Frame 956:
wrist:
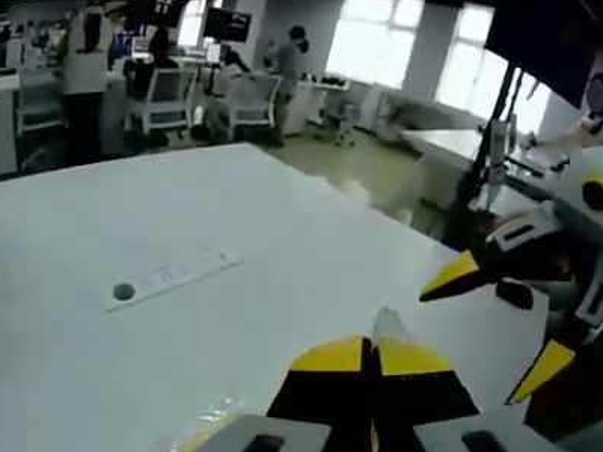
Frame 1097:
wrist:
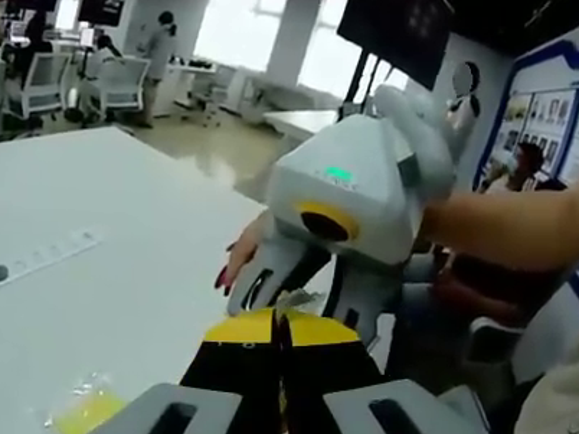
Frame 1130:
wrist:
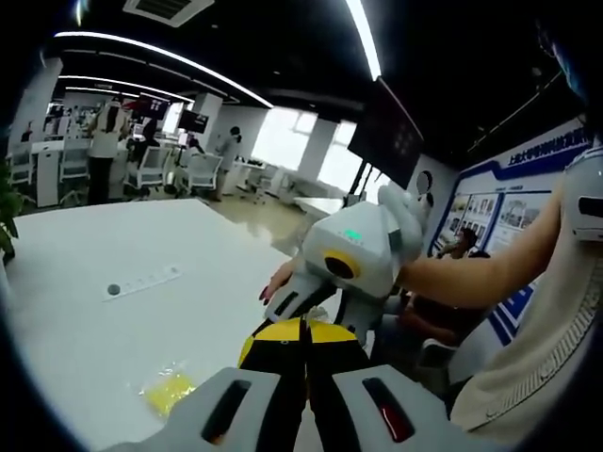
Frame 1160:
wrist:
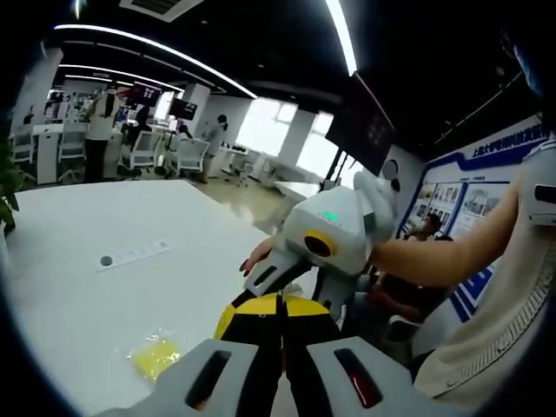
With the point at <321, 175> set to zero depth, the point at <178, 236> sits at -4.20 m.
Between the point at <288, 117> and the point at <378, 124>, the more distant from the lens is the point at <288, 117>.
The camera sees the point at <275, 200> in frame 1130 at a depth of 4.98 m.
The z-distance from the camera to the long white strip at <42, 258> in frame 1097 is 0.42 m.
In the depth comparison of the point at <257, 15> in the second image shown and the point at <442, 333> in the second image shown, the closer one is the point at <442, 333> in the second image shown.
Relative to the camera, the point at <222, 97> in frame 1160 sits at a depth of 5.49 m.
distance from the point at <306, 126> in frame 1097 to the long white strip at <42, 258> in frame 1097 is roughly 2.11 m
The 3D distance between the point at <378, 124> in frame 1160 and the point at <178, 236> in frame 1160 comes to 1.09 m.
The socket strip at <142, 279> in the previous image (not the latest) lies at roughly 0.39 m from the camera.
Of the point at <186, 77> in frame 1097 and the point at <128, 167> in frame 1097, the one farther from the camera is the point at <186, 77> in frame 1097.
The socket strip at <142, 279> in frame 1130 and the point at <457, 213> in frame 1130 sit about 4.10 m from each other.
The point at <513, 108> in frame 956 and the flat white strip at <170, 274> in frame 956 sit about 1.87 m from each other.
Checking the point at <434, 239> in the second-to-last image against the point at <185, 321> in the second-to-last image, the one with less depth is the point at <185, 321> in the second-to-last image.
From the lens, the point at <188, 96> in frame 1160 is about 4.87 m away.
